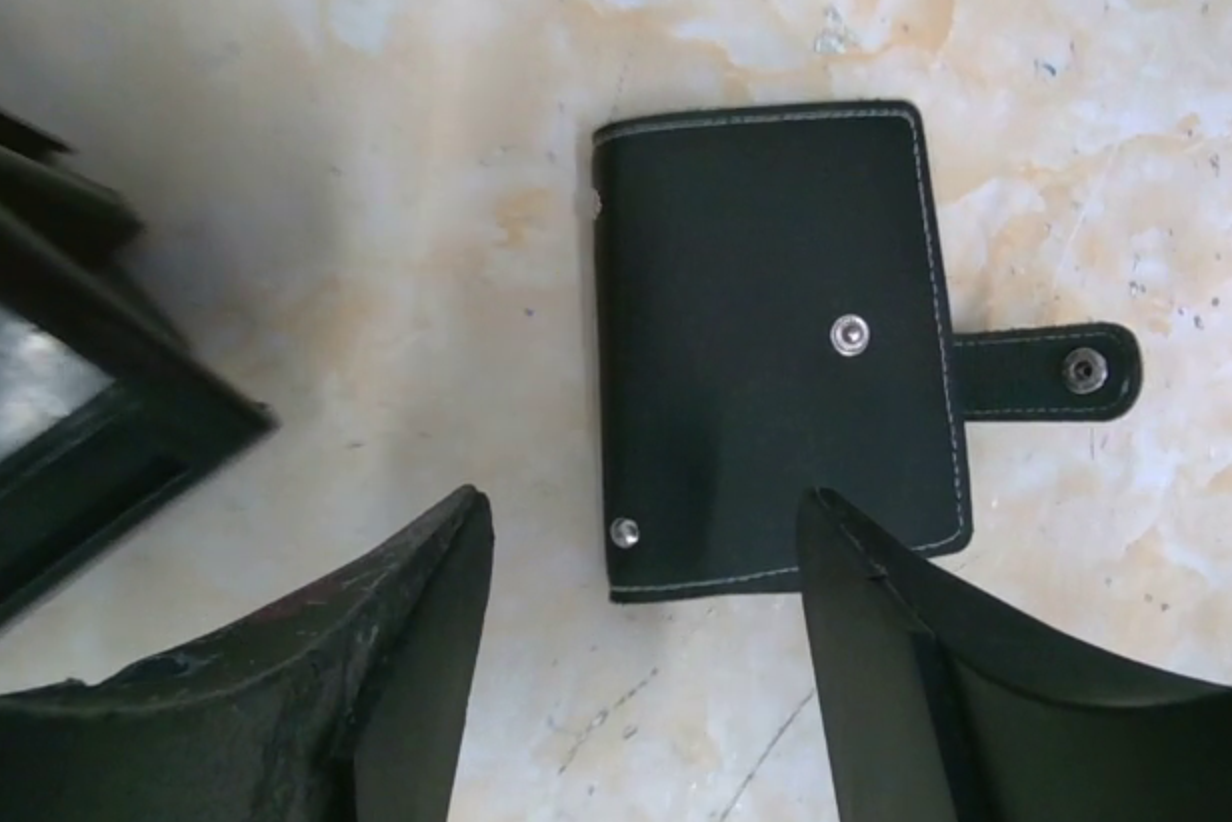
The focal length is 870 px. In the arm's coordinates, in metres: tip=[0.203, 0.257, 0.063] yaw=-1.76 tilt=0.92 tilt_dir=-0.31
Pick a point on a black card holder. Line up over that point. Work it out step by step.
Black card holder: pixel (793, 369)
Where the gripper would land: (624, 488)
Error right in the picture ≈ 0.037 m
Error up in the picture ≈ 0.025 m
Picture right, in the arm's axes = (cos(yaw), sin(yaw)) = (cos(-1.76), sin(-1.76)) = (-0.188, -0.982)
Picture up, in the arm's axes = (-sin(yaw), cos(yaw)) = (0.982, -0.188)
Move = error right × picture right + error up × picture up = 0.037 × (-0.188, -0.982) + 0.025 × (0.982, -0.188) = (0.018, -0.041) m
New position = tip + move = (0.203, 0.257) + (0.018, -0.041) = (0.221, 0.216) m
Length of the move = √(0.018² + (-0.041)²) = 0.045 m
Lined up to begin with (within 0.02 m)? 0.045 ≥ 0.02, so no
